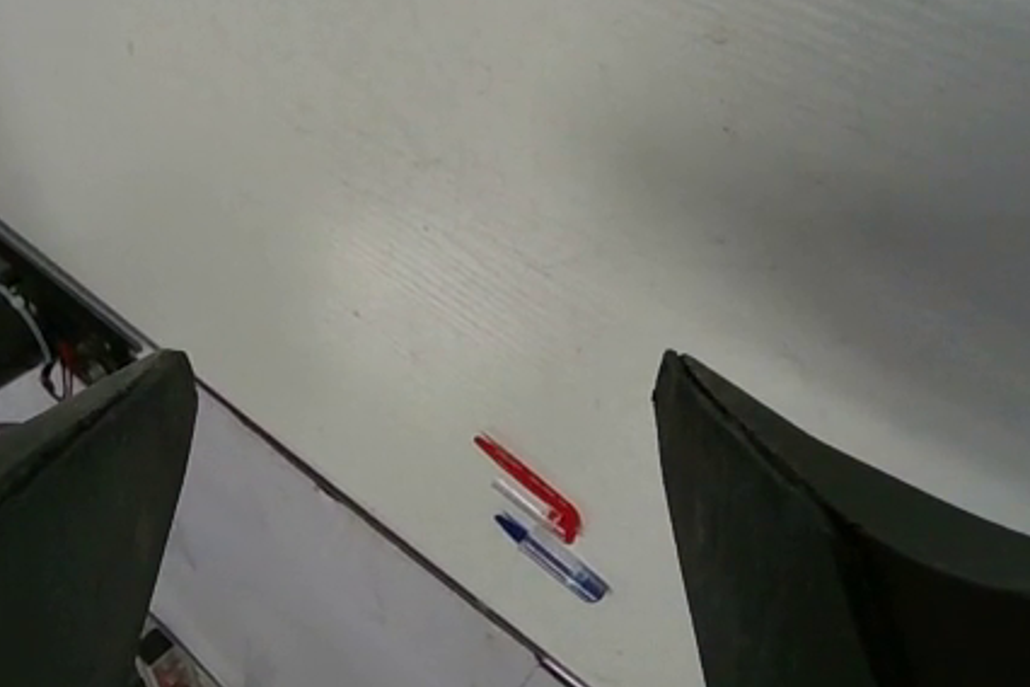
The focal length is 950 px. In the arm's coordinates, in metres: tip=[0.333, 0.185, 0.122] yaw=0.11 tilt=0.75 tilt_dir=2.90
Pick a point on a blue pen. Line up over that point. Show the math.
Blue pen: pixel (552, 555)
Where the gripper would land: (752, 123)
Error right in the picture: about -0.044 m
Error up in the picture: about -0.205 m
Picture right, in the arm's axes = (cos(yaw), sin(yaw)) = (cos(0.11), sin(0.11)) = (0.994, 0.110)
Picture up, in the arm's axes = (-sin(yaw), cos(yaw)) = (-0.110, 0.994)
Move = error right * picture right + error up * picture up = -0.044 * (0.994, 0.110) + (-0.205) * (-0.110, 0.994) = (-0.021, -0.209) m
New position = tip + move = (0.333, 0.185) + (-0.021, -0.209) = (0.312, -0.024) m
Distance to move = sqrt((-0.021)^2 + (-0.209)^2) = 0.210 m
Lined up before moving (within 0.02 m)? 0.210 >= 0.02, so no
